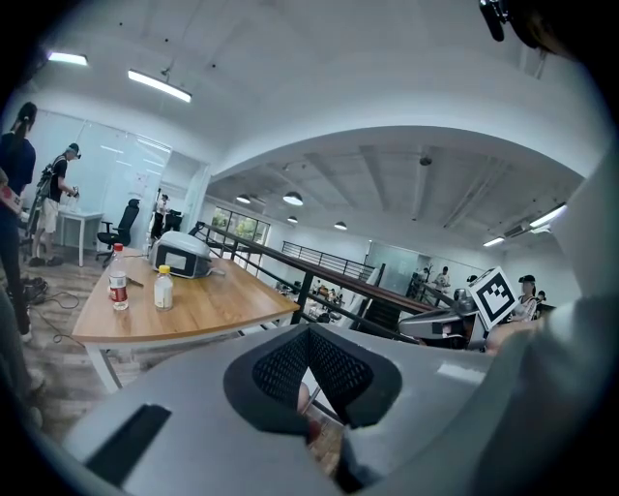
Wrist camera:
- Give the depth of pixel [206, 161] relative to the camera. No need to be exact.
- around 108 in
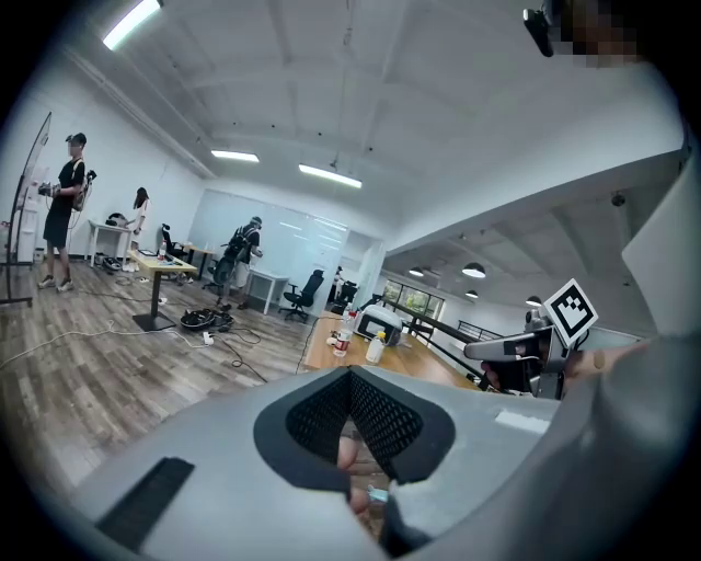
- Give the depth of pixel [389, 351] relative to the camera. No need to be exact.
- around 41 in
